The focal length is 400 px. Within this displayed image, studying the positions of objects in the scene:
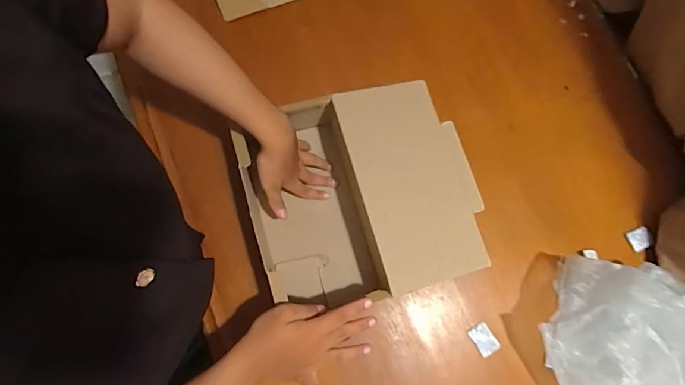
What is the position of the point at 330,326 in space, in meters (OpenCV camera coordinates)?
(-0.013, 0.151, 0.448)

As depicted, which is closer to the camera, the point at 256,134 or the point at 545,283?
the point at 256,134

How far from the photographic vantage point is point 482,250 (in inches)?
19.71

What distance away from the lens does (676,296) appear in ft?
1.561

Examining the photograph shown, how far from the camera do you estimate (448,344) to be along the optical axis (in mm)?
555

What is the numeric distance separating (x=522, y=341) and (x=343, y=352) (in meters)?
0.271

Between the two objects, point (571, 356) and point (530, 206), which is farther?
point (530, 206)

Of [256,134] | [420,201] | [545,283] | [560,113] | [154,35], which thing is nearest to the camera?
[154,35]

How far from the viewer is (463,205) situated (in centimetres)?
51.6

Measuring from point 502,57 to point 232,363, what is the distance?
598mm

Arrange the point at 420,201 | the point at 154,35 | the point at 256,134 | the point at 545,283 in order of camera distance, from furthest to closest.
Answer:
1. the point at 545,283
2. the point at 420,201
3. the point at 256,134
4. the point at 154,35

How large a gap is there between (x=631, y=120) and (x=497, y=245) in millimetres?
309

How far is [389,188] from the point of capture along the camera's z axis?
0.521 meters

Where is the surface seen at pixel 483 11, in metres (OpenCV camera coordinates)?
(0.237, -0.304, 0.669)

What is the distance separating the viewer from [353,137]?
1.731ft

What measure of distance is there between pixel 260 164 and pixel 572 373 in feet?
1.480

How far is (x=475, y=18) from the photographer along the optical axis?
0.665m

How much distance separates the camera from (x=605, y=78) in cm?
65.5

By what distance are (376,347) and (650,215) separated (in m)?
0.455

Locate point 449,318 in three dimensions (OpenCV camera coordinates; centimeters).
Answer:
(15.1, 17.8, 56.2)

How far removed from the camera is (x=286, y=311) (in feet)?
1.447

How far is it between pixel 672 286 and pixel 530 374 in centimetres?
21.1

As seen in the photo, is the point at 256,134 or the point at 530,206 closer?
the point at 256,134
